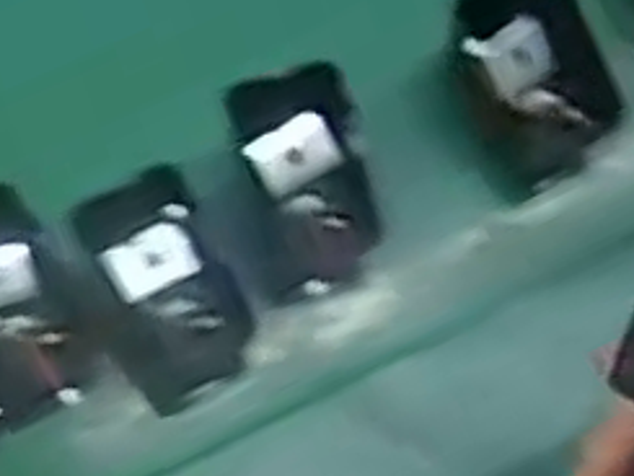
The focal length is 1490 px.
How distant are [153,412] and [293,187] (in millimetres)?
94

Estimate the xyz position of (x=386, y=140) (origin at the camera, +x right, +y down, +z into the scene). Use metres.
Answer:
(0.036, -0.050, 0.789)

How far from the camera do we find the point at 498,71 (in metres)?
0.548

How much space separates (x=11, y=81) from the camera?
0.927 meters

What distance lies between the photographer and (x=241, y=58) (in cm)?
84.0

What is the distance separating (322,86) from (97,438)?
0.145 meters

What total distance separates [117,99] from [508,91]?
399 mm

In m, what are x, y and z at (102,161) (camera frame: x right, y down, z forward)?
(-0.134, -0.048, 0.928)

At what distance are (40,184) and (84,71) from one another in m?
0.087

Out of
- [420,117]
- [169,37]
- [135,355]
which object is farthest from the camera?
[169,37]

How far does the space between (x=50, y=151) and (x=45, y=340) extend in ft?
1.481

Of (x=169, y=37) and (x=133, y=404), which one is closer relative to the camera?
(x=133, y=404)

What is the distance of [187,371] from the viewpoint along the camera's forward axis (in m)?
0.518

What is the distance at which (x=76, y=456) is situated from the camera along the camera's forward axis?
1.684 feet

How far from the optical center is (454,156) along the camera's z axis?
74.8cm

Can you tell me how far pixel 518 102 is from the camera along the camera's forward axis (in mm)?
564

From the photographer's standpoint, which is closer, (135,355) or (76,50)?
(135,355)

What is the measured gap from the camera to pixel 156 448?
520 millimetres

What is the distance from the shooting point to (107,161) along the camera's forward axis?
925 mm

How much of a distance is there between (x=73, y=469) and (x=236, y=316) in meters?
0.078

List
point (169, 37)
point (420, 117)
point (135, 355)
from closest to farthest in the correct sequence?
point (135, 355)
point (420, 117)
point (169, 37)

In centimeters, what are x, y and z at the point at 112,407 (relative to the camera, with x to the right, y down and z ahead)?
(-7.1, 5.9, 51.7)

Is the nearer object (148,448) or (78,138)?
(148,448)
